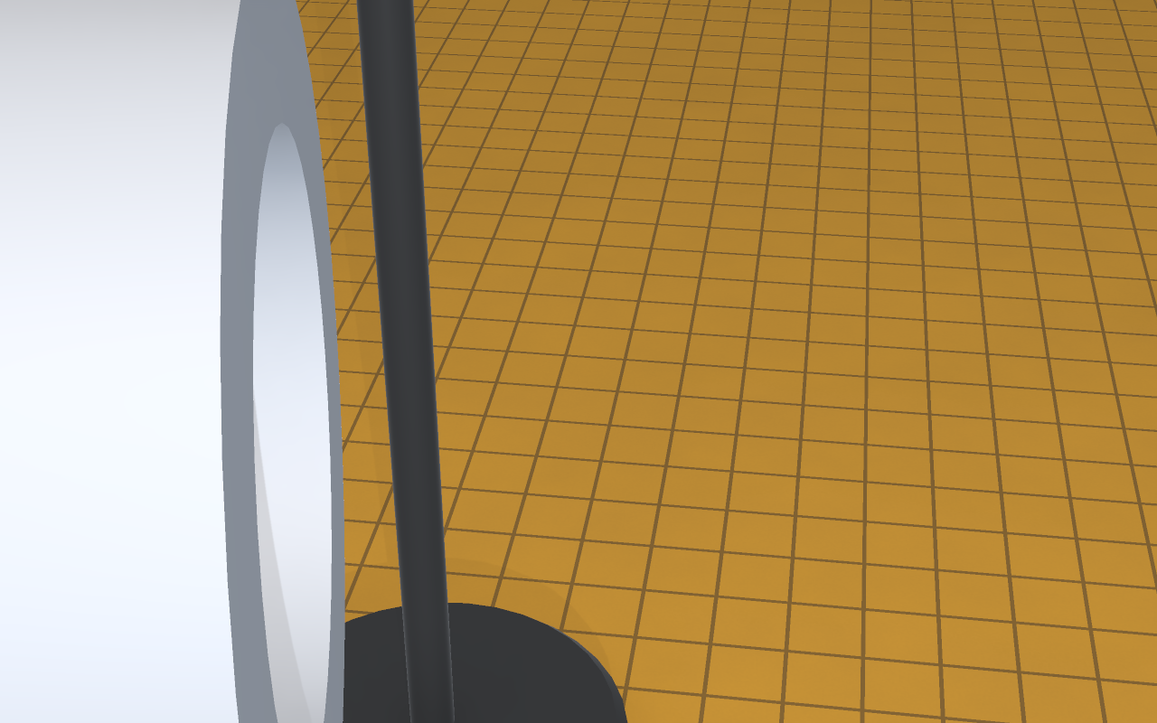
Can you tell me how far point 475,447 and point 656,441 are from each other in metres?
0.061

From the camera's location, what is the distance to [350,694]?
46.8 centimetres

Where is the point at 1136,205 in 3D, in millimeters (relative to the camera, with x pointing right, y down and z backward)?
(236, -66, -744)

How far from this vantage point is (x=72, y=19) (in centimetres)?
16.5

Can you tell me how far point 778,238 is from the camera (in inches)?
28.36

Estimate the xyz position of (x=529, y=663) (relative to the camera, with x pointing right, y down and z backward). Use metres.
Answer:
(-0.013, 0.082, -0.478)

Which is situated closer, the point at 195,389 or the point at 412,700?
the point at 195,389

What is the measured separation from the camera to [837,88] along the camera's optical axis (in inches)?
33.61

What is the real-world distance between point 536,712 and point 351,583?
0.093m

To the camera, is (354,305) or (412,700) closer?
(412,700)

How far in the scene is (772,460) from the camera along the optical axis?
0.585 metres

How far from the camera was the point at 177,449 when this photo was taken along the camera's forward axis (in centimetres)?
14.6

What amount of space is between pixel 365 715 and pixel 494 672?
0.122ft

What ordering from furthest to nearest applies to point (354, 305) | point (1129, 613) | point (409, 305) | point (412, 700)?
point (354, 305) → point (1129, 613) → point (412, 700) → point (409, 305)

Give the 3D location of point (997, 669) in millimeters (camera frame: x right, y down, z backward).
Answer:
(118, 87, -496)

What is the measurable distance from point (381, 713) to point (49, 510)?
32.7 centimetres

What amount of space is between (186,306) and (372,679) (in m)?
0.339

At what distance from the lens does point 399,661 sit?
480 mm

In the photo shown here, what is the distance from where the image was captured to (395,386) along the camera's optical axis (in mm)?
400

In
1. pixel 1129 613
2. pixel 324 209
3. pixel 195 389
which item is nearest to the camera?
pixel 195 389

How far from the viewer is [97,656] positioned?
14.7 centimetres

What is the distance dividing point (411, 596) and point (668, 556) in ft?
0.424
